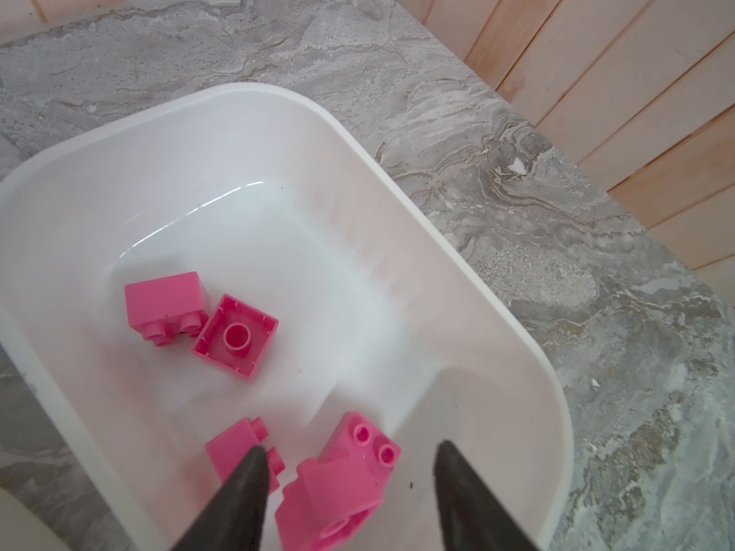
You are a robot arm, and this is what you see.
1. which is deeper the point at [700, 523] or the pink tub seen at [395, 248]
The point at [700, 523].
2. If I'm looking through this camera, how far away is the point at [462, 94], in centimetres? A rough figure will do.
33 centimetres.
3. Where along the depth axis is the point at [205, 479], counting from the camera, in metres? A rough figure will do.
0.14 metres.
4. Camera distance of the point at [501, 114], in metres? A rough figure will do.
0.34 metres.
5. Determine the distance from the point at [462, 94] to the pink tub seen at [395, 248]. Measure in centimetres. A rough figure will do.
23 centimetres.
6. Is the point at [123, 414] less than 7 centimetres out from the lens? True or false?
False.
